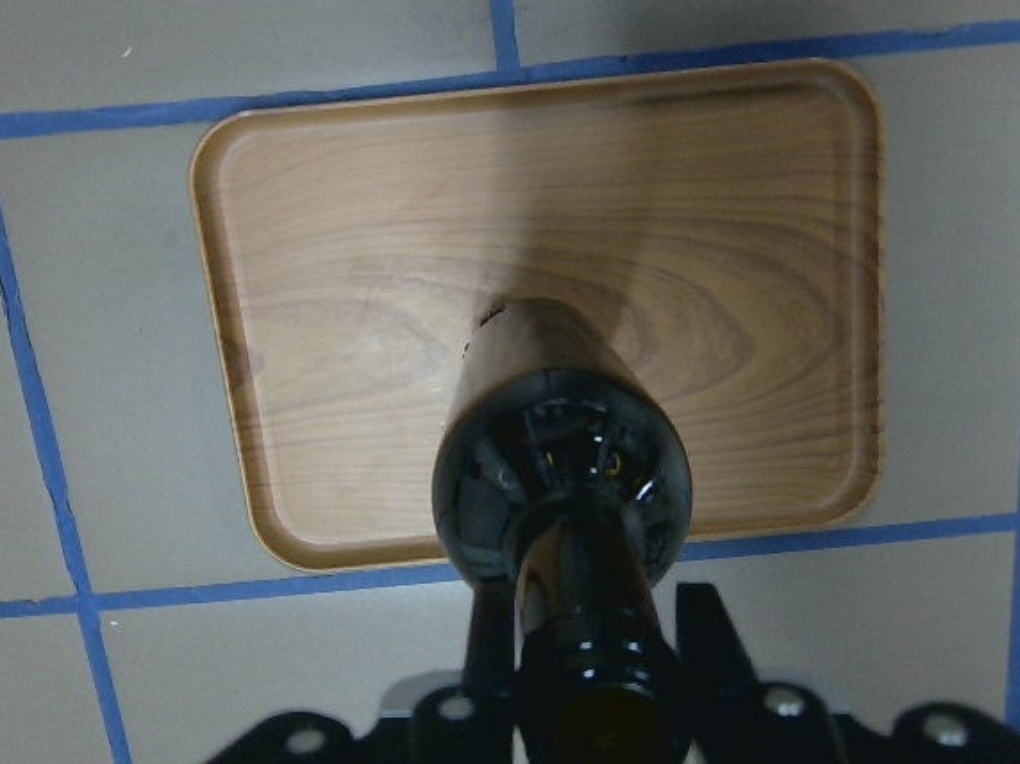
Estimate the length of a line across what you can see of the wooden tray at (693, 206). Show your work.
Real size: about 31.5 cm
Edges: (220, 346), (880, 288)
Apparent size = sqrt((880 - 220)^2 + (346 - 288)^2) = 663 px
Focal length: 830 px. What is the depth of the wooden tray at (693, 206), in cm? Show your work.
Depth = focal length * real size / apparent size = 830 * 31.5 / 663 = 39.4 cm
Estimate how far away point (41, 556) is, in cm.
42.0
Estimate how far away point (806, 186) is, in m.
0.38
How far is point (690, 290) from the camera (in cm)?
39.0
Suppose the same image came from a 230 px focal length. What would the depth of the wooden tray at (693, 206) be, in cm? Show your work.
Depth = focal length * real size / apparent size = 230 * 31.5 / 663 = 10.9 cm
